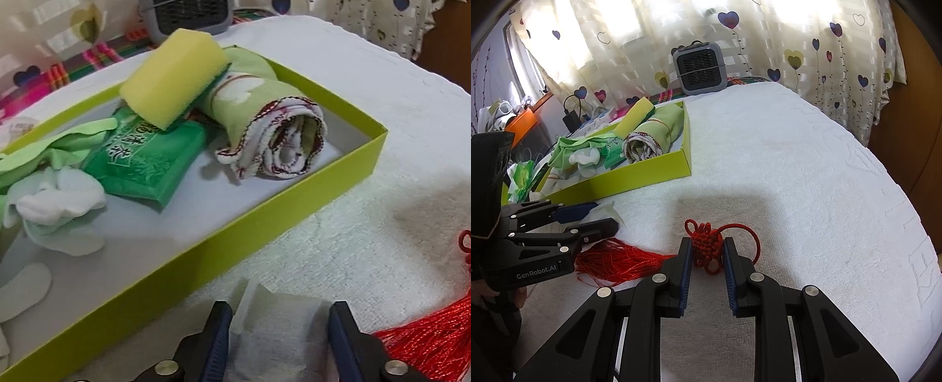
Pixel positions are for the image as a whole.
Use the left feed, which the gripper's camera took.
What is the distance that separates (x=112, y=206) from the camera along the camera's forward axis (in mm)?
161

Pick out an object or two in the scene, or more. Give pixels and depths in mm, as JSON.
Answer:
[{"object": "white terry-towelled table", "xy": [452, 154], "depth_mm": 173}, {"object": "shallow lime-green cardboard tray", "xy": [192, 260], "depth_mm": 107}, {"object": "rolled green-and-white towel", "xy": [275, 130], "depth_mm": 140}, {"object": "green printed tissue pack", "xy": [143, 157], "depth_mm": 154}, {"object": "small white folded cloth pouch", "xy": [280, 355], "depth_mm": 96}, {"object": "yellow sponge block", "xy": [175, 78], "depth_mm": 160}]

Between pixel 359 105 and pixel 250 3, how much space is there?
409mm

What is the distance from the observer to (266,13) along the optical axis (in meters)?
0.506

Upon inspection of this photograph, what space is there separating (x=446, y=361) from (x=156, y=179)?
158 mm

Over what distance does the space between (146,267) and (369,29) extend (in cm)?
93.6

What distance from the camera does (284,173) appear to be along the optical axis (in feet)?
0.521

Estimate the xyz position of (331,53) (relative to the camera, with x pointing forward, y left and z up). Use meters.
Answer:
(0.304, -0.101, 0.158)

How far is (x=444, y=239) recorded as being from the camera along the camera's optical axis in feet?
0.429

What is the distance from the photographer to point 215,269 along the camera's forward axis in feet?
0.404

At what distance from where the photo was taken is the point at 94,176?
0.521 ft

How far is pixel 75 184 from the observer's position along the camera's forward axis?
13.9 centimetres

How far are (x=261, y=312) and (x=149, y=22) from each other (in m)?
0.377

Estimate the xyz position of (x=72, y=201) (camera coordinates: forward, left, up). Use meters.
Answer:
(0.129, 0.078, -0.003)

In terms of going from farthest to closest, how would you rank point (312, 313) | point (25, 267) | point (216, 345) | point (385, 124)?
point (385, 124) → point (25, 267) → point (312, 313) → point (216, 345)

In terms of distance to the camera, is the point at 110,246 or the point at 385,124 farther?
the point at 385,124

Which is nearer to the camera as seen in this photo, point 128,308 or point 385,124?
point 128,308

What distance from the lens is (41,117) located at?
0.858ft
